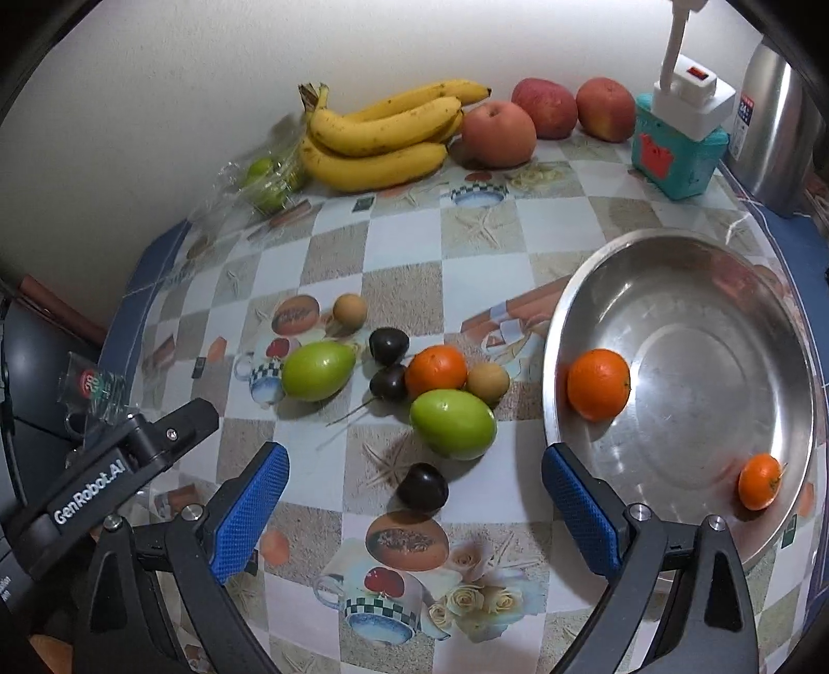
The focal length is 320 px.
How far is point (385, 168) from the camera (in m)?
0.272
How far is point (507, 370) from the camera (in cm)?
19.5
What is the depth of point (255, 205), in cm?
32.4
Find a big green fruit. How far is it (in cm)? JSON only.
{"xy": [456, 422], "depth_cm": 14.7}
